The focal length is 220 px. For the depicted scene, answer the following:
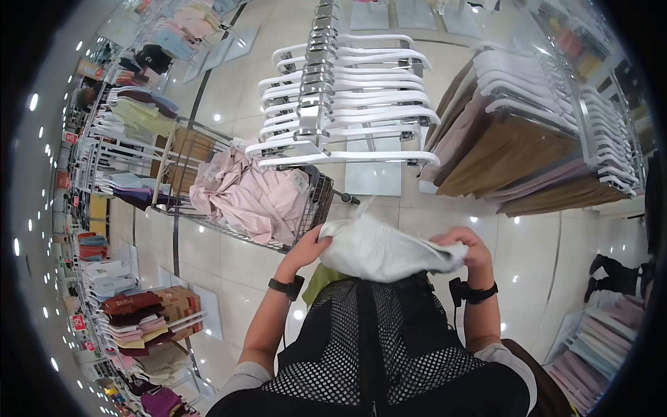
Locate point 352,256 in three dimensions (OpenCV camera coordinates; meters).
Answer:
(0.033, 0.112, 0.456)

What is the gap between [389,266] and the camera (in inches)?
14.97

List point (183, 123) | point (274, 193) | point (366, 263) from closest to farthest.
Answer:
point (366, 263) < point (274, 193) < point (183, 123)

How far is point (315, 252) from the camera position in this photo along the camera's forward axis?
0.533m

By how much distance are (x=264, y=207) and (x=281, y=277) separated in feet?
1.426

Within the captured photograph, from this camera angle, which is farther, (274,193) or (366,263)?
(274,193)

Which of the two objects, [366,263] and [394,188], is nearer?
[366,263]

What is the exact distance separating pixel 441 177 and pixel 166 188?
71.43 inches

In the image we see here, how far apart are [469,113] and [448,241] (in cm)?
34.1

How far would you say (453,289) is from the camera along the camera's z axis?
1.361 feet

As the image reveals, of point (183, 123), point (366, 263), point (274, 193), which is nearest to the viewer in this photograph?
point (366, 263)

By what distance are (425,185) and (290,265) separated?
1212 mm

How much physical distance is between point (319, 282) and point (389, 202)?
37.92 inches

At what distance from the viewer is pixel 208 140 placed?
0.940 meters

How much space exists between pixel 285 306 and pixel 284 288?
0.043 m

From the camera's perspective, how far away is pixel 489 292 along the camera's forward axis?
1.151 ft

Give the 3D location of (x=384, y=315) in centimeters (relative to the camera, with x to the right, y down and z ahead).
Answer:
(8.4, 19.4, 33.3)

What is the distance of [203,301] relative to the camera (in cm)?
176.0

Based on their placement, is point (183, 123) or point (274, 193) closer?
point (274, 193)

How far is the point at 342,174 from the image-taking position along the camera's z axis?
5.073ft

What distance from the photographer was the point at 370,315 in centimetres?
32.6

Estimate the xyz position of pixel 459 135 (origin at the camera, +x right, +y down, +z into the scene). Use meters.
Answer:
(0.365, -0.207, 0.542)

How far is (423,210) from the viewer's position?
1.545 metres
